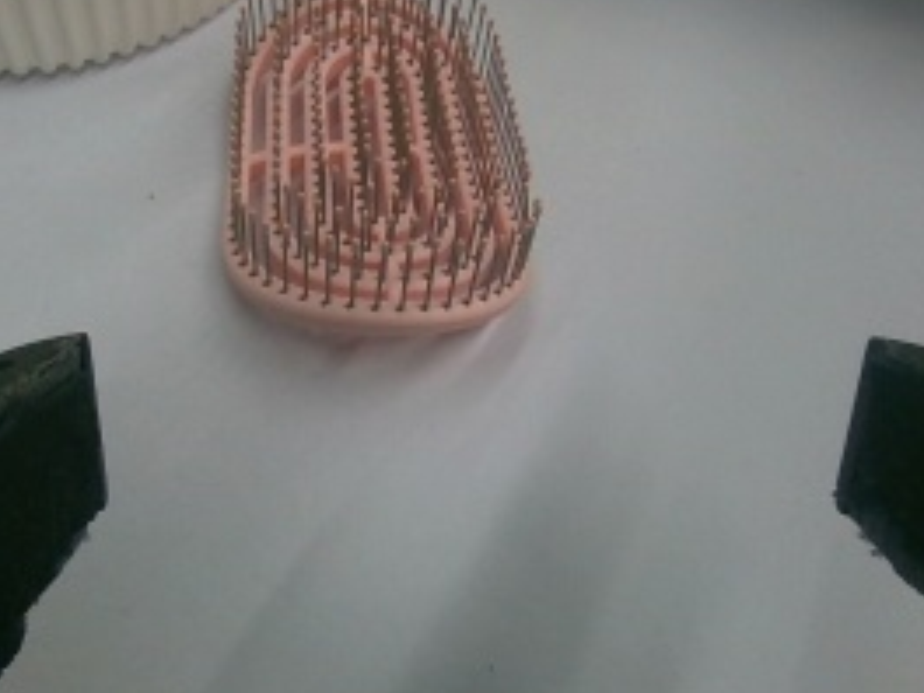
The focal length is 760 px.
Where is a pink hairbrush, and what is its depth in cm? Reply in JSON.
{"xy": [383, 215], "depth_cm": 17.7}
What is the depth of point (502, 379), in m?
0.17
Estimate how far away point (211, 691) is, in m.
0.13
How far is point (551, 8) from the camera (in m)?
0.27
